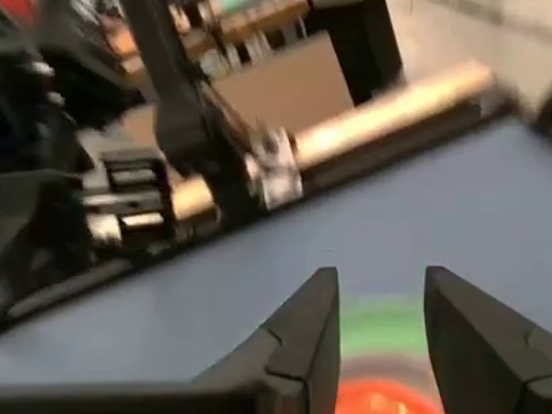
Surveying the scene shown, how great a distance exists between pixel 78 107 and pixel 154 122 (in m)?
0.172

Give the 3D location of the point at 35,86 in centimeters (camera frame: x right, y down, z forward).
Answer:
(-12.3, -6.2, 26.0)

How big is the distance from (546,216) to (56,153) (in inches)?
15.80

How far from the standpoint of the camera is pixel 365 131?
66.4cm

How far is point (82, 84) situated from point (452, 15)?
3.789 m

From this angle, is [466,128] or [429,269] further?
[466,128]

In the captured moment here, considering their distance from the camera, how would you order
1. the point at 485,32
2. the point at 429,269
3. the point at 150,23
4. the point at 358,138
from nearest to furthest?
the point at 429,269
the point at 150,23
the point at 358,138
the point at 485,32

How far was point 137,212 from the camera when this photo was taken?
0.909ft

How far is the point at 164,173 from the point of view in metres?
0.281

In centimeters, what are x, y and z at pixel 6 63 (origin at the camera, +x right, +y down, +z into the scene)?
(-13.0, -6.9, 24.7)

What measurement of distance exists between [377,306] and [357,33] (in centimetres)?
247.7

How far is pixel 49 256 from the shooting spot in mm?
250

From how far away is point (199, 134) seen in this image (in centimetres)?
52.4

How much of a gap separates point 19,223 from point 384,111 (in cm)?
56.8

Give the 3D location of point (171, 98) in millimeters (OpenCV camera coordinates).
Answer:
(-110, -117, 525)

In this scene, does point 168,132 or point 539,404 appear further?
point 168,132

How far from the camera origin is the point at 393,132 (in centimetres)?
62.9

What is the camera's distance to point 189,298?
0.552 metres

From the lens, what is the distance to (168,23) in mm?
515

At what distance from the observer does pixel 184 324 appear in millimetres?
519

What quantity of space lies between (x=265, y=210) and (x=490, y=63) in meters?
2.529

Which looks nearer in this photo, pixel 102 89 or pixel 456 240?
pixel 102 89

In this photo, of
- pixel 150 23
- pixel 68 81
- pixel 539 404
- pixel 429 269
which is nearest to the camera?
pixel 539 404
